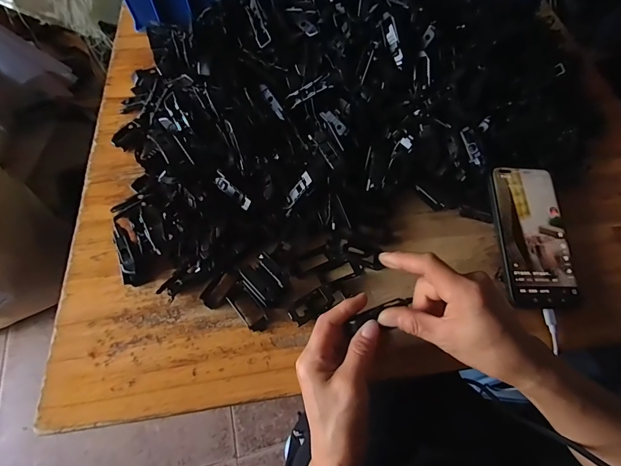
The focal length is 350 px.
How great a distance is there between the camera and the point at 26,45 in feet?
3.696

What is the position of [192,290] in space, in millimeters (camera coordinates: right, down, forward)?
(-121, 59, 373)

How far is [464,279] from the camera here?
258 mm

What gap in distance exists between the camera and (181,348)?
0.350 metres

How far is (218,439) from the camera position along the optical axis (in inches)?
37.73

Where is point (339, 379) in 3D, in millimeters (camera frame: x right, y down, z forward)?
(23, 113, 276)

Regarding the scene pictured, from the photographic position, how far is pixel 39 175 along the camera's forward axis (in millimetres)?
1215

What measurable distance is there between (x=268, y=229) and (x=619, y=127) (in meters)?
0.514

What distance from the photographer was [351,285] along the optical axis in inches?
14.95

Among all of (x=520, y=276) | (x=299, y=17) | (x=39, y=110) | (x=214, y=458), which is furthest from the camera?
(x=39, y=110)

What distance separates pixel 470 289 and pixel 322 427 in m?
0.152

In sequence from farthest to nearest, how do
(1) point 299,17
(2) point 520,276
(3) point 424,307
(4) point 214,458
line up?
(4) point 214,458, (1) point 299,17, (2) point 520,276, (3) point 424,307

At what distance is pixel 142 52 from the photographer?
55.0cm

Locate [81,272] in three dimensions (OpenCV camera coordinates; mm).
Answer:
(-240, 41, 386)

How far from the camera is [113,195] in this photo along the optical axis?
433 mm

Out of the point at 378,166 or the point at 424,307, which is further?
the point at 378,166

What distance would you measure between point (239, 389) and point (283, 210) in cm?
18.9

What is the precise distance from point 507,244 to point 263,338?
0.899ft

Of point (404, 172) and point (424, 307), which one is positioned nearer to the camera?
point (424, 307)

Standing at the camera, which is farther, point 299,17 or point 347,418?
point 299,17

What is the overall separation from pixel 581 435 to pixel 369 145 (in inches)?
12.86

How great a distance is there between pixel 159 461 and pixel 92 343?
77.1cm

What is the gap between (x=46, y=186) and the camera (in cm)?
123.5
